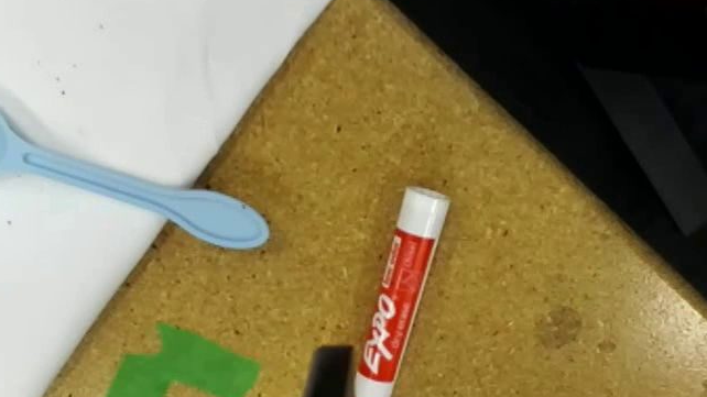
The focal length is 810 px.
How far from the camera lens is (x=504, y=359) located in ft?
1.105

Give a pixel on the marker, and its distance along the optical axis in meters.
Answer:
(398, 302), 0.311 meters

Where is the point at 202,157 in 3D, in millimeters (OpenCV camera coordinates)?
(-56, -15, 312)

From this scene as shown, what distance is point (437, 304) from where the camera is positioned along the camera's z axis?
0.330m

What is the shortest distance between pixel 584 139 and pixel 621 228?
0.719 metres

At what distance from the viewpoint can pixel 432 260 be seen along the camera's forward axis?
0.313 metres

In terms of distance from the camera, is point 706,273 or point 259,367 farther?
point 706,273

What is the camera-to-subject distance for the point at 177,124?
31.0 centimetres

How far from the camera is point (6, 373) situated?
334 millimetres

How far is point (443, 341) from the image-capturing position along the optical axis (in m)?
0.334

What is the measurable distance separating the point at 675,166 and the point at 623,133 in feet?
0.268

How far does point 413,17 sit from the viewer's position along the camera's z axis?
3.218 ft

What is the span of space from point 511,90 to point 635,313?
0.698 m

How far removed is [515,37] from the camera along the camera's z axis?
3.260 feet

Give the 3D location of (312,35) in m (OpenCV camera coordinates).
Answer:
(-0.015, -0.060, 0.309)

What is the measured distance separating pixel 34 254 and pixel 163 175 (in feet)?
0.199

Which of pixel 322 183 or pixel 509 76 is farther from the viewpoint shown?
pixel 509 76

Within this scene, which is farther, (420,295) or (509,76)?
(509,76)
